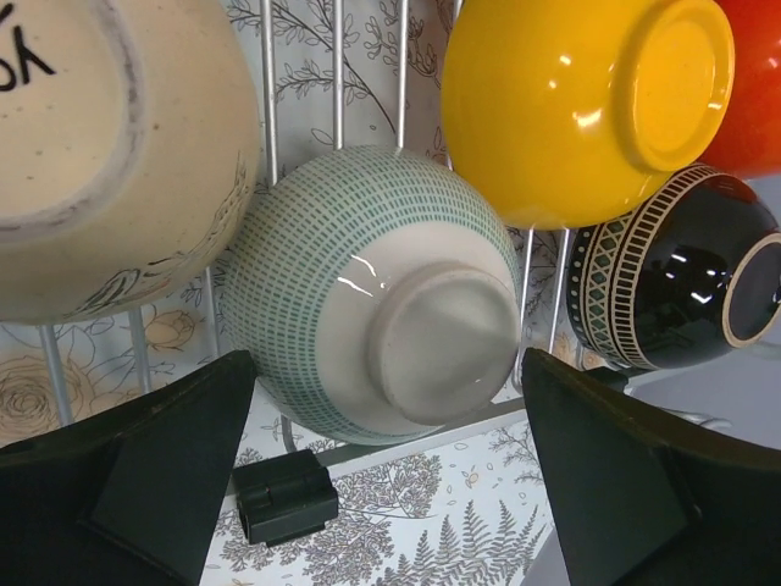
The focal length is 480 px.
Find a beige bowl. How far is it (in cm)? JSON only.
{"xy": [111, 159], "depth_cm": 8.1}
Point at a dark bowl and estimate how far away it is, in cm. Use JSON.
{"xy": [665, 287], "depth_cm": 20.9}
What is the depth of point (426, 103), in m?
0.22
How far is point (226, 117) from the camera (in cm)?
9.1
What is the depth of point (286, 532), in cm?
14.9
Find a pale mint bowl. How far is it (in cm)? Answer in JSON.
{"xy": [366, 305], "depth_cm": 13.1}
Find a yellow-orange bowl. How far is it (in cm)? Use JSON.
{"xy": [574, 110], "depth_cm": 15.2}
